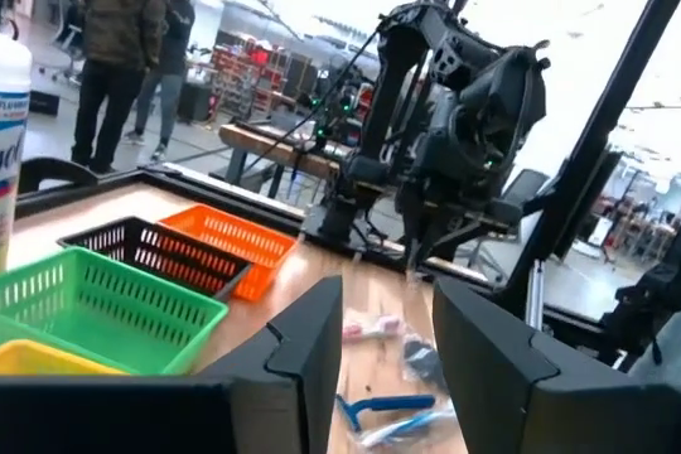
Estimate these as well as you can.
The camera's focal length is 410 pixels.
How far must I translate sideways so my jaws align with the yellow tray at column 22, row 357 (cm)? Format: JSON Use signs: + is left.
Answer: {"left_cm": 21.3}
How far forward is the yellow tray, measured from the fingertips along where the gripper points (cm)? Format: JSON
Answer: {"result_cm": 10.7}
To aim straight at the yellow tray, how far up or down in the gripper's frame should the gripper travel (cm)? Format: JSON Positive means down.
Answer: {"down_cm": 10.1}
